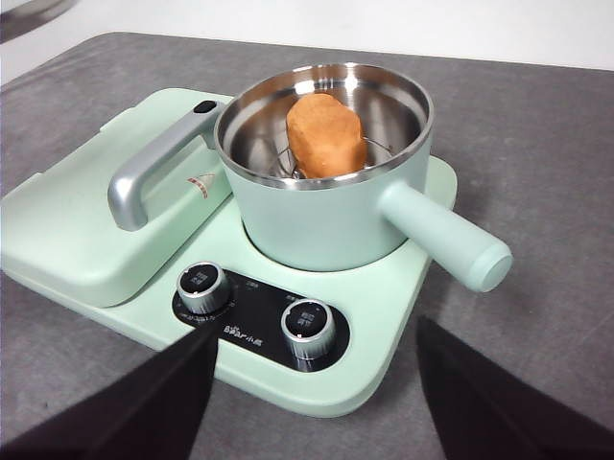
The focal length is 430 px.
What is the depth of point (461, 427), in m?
0.09
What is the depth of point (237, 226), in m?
0.36
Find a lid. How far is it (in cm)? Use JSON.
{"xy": [64, 246], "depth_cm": 32.6}
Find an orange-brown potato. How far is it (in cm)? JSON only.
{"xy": [324, 129], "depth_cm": 30.6}
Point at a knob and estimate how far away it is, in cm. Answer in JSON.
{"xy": [308, 323], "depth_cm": 26.8}
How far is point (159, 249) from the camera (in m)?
0.33
